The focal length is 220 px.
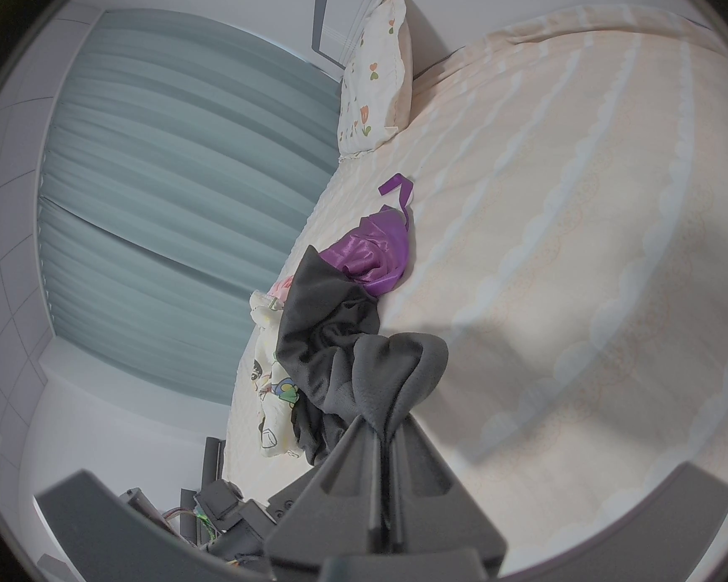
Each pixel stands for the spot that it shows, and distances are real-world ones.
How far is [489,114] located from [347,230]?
13.08 inches

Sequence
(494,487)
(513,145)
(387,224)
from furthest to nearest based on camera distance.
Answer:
(387,224) > (513,145) > (494,487)

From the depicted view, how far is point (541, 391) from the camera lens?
9.1 centimetres

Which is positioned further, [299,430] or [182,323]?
[182,323]

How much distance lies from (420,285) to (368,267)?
0.06 meters

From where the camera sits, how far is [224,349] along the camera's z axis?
184.1 centimetres

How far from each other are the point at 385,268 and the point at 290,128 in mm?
1383

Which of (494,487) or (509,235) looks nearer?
(494,487)

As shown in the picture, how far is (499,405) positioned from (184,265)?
190.5 centimetres

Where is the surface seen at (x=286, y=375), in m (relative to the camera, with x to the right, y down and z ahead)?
(-0.090, 0.095, 0.231)

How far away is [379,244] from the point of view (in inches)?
9.88

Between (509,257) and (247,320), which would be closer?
(509,257)

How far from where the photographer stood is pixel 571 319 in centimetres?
9.1

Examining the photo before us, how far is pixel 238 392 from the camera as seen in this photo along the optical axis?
1.12 meters

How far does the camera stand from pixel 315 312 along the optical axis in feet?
0.69

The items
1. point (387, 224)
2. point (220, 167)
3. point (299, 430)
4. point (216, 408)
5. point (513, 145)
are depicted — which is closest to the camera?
point (513, 145)

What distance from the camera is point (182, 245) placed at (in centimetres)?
127.8

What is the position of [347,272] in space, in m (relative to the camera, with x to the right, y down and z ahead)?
(-0.019, -0.021, 0.245)

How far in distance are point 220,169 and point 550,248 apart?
5.246 feet

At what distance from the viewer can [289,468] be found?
0.950 ft

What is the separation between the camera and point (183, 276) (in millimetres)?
1389

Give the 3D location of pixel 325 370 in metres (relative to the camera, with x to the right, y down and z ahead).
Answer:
(-0.035, 0.069, 0.183)

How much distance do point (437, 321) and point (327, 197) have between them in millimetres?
855
